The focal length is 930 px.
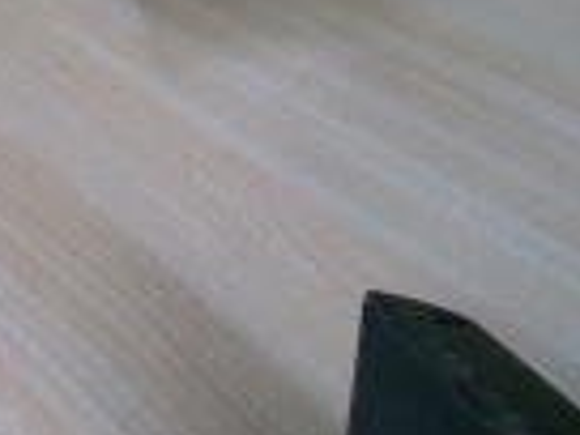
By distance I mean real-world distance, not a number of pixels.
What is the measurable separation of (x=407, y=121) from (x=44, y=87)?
66mm

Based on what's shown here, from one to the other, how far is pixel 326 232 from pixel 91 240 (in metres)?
0.040

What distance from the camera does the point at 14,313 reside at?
156 mm

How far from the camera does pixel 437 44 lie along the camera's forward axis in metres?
0.166

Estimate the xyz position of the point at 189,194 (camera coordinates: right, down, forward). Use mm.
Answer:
(-17, -4, 161)

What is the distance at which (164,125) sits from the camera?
0.167 m

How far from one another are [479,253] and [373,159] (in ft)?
0.074

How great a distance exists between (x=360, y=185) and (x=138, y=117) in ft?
0.135

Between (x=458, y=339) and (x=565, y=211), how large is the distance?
0.067 metres

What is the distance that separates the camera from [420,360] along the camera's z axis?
0.089 metres

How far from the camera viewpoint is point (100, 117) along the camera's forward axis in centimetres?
16.9

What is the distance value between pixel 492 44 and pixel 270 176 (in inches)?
1.62

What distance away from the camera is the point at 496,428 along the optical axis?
0.077 m

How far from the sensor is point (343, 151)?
161 millimetres

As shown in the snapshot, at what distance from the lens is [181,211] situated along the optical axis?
6.31 inches

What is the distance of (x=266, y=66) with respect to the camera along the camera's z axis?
0.169 m

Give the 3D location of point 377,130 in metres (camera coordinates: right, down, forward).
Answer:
(0.013, -0.014, 0.162)

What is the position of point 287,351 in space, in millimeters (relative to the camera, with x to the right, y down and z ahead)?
(-1, 21, 149)
